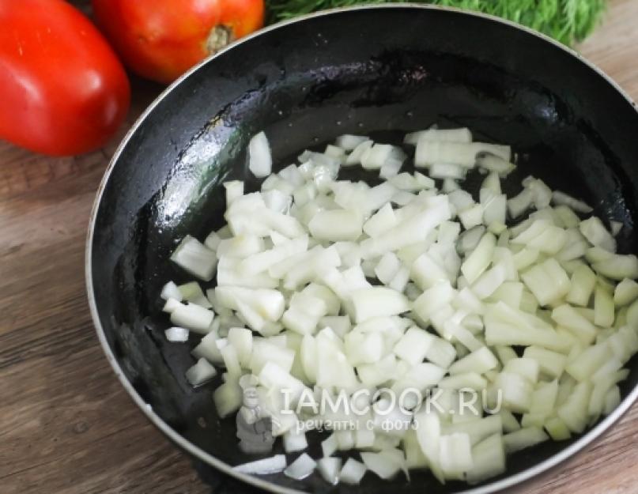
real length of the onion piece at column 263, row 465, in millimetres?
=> 20 mm.
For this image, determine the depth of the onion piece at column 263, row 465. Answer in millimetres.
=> 426 mm.
